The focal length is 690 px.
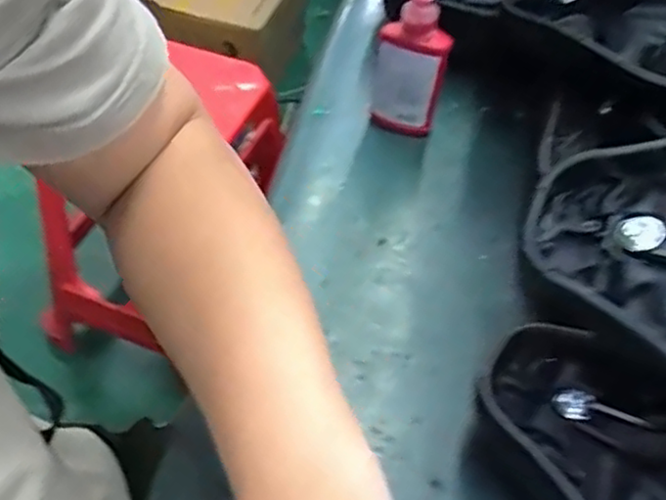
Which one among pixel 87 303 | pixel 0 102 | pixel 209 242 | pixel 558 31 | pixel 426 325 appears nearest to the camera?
pixel 0 102

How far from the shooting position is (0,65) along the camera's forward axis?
0.748 ft

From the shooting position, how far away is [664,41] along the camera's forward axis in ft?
1.75

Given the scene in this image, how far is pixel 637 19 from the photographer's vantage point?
1.770 feet

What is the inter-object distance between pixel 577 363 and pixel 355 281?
6.61 inches

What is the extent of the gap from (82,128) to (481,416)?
0.27 m

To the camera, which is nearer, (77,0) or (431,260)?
(77,0)

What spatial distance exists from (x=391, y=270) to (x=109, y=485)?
0.801 feet

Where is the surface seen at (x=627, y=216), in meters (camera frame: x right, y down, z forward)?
(0.141, -0.016, 0.338)

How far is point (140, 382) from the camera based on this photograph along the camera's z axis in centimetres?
125.7

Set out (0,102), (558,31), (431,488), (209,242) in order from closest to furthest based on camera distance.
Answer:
1. (0,102)
2. (209,242)
3. (431,488)
4. (558,31)

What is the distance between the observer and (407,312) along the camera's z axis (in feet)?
1.57

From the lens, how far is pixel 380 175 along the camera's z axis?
0.56 m

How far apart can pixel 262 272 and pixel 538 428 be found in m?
0.17

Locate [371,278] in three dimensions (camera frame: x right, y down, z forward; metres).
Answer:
(0.028, 0.021, 0.506)

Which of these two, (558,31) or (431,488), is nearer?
(431,488)

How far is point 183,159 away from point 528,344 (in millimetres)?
222

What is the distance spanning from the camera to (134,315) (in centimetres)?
111.9

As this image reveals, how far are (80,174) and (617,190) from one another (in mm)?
269

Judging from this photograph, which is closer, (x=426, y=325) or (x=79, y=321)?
(x=426, y=325)

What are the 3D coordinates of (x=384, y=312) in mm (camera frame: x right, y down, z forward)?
(36, 43, 482)

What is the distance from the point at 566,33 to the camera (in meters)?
0.54

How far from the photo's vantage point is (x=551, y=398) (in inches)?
15.11
